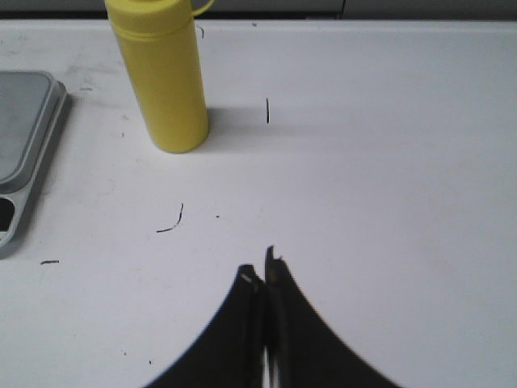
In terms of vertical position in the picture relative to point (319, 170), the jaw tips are further down.
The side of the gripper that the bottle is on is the left.
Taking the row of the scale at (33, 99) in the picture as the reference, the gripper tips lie below it.
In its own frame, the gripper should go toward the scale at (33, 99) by 8.9 in left and 0.4 in up.
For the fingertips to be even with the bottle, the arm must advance 8.2 in.
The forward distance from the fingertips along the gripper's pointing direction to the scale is 11.9 in.
